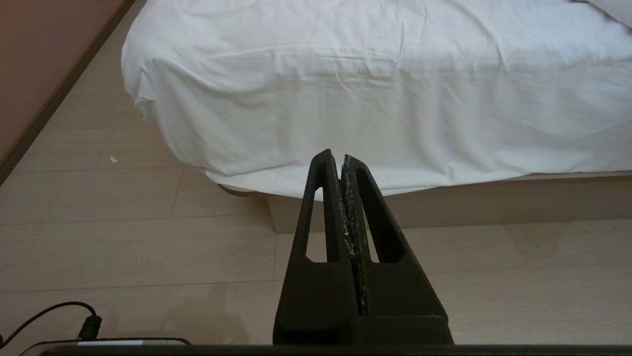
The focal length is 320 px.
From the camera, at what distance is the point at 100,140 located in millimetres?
1084

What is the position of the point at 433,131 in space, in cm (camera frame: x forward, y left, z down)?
(51.0, -18.5, -7.8)

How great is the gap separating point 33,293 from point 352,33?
3.056ft

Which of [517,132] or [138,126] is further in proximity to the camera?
[138,126]

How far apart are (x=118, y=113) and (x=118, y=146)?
178 mm

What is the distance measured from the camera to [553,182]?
2.056ft

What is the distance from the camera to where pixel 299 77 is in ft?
1.47

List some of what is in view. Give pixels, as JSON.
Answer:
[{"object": "black cable", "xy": [91, 327]}]

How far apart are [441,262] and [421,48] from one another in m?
0.57

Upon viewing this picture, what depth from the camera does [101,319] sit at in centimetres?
72.0

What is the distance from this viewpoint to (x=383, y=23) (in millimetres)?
440

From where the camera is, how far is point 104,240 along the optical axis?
2.781ft

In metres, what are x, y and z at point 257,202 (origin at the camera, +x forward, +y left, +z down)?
(0.920, 0.174, 0.065)

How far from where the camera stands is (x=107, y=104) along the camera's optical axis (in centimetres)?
120.2

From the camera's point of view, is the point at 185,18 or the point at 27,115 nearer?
the point at 185,18

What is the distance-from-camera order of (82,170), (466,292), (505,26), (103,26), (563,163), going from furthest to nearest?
(103,26) → (82,170) → (466,292) → (563,163) → (505,26)

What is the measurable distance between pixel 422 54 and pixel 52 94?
1358 mm

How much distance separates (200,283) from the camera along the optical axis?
775mm
